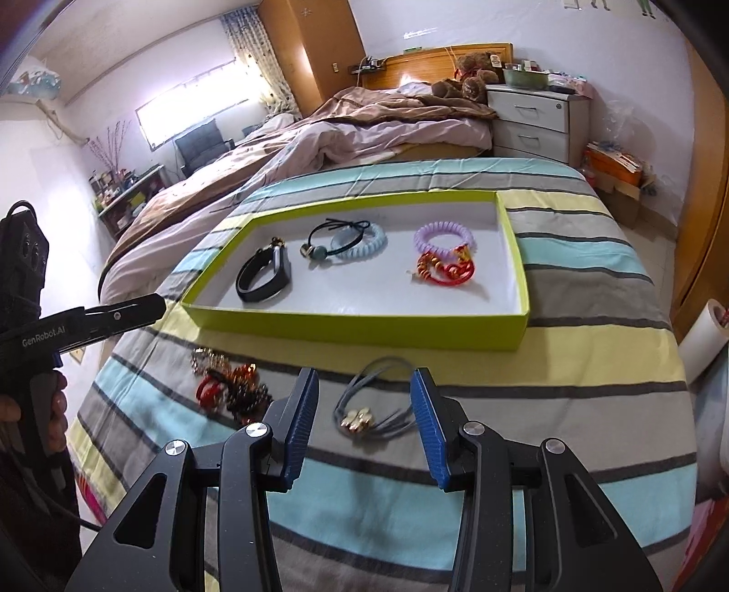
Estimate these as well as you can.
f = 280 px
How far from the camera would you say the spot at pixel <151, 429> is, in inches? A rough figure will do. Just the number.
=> 7
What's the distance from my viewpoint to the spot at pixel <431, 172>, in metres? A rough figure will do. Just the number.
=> 0.36
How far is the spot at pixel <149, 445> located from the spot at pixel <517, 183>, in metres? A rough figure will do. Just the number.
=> 0.47
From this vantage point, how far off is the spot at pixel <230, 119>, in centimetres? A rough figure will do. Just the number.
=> 216
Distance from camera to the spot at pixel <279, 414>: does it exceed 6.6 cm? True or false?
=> true
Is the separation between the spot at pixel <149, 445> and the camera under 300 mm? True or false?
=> true
